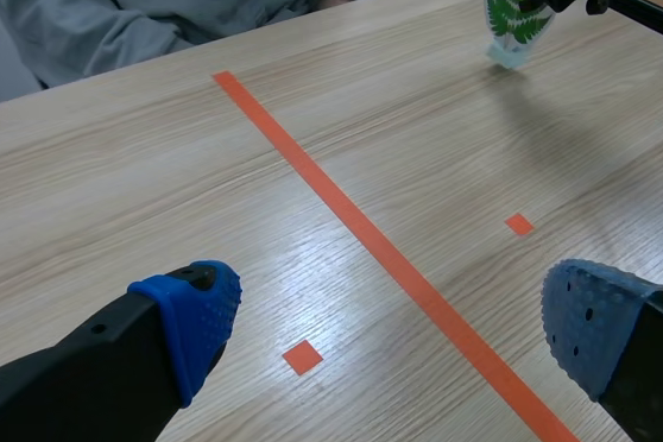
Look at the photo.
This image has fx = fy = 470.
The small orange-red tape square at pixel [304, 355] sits 31.4 cm from the camera.
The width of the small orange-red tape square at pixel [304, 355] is 2.0 cm.
